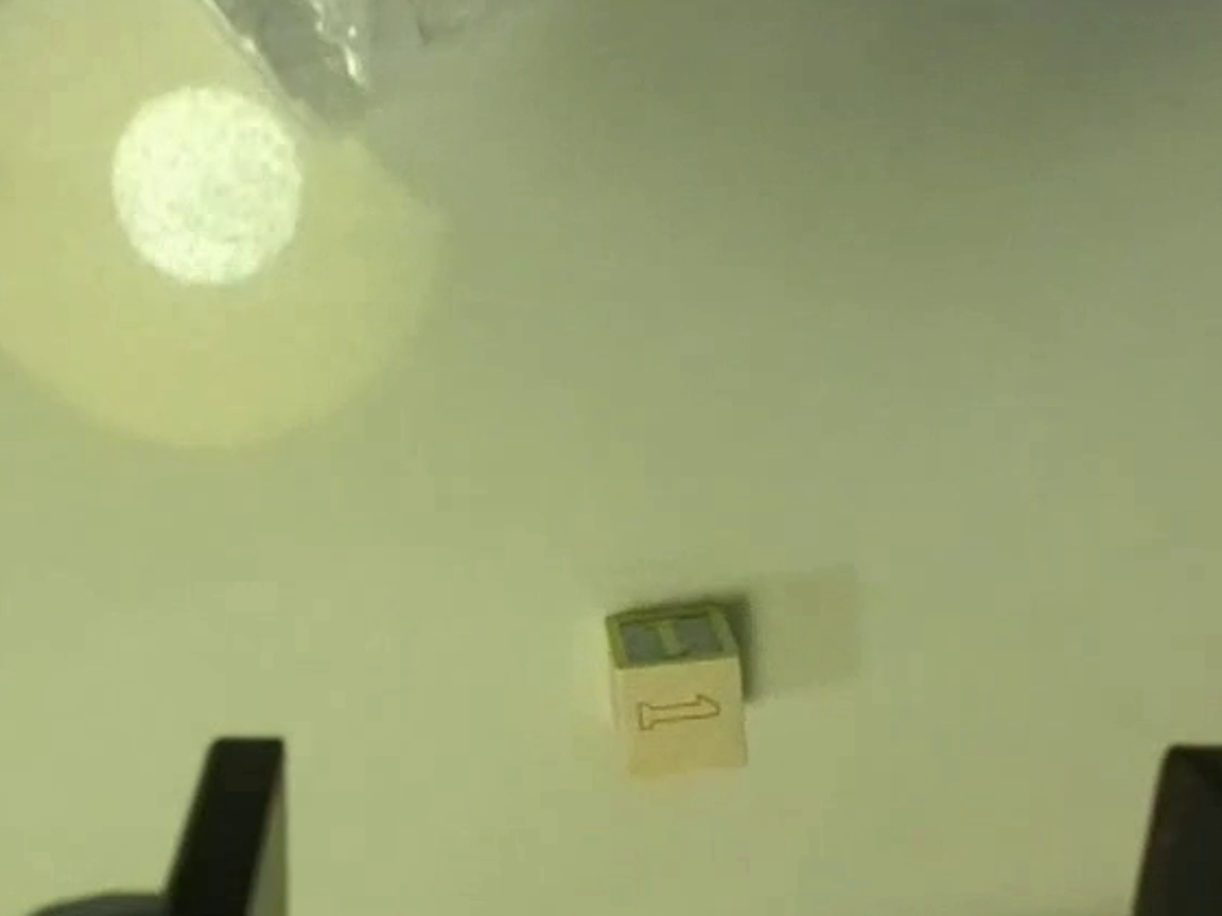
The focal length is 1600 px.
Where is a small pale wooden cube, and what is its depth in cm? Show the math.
Position in the image: (676, 648)
Edge pixels: (670, 609), (684, 770)
Size in the image = sqrt((684 - 670)^2 + (770 - 609)^2) = 162 px
Real size: about 4.0 cm
Depth = focal length * real size / size in the image = 1600 * 4.0 / 162 = 39.5 cm
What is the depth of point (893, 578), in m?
0.39
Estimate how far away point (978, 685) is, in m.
0.41
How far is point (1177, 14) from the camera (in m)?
0.33
